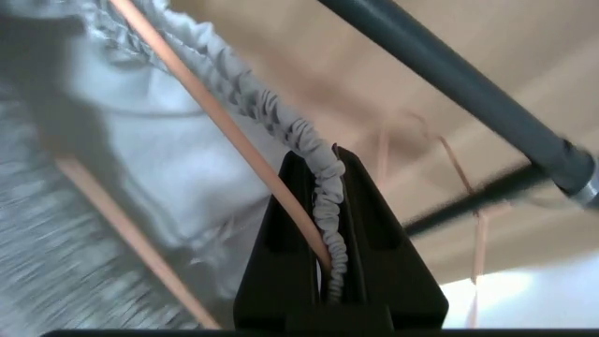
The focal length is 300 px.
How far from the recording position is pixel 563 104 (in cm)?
46.0

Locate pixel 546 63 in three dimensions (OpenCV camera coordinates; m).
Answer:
(0.335, -0.145, 0.405)

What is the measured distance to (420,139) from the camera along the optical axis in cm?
56.4

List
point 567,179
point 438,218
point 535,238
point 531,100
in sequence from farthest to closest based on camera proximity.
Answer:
point 535,238 > point 531,100 > point 438,218 > point 567,179

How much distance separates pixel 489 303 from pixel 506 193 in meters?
0.882

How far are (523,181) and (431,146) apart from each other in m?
0.351

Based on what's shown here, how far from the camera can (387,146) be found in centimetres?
59.2

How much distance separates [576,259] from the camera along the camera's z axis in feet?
2.514

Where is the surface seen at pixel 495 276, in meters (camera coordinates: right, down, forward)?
(0.604, 0.326, 0.920)

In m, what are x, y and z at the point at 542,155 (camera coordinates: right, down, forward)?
(0.174, -0.010, 0.213)

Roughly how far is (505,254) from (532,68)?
0.630 m

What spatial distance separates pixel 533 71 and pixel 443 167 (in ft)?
0.803

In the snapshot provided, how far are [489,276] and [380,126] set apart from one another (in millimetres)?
709

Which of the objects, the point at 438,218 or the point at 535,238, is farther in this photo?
the point at 535,238

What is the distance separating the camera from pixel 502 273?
0.912 m

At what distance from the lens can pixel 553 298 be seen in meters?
0.797

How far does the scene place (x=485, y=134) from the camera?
0.536 meters

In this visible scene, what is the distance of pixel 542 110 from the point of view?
47.5 cm

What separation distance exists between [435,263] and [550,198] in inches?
15.86

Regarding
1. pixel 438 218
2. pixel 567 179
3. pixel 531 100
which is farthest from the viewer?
pixel 531 100

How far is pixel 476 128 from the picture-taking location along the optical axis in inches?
20.71

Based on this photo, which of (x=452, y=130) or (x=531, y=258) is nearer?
(x=452, y=130)

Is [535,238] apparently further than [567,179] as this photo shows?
Yes
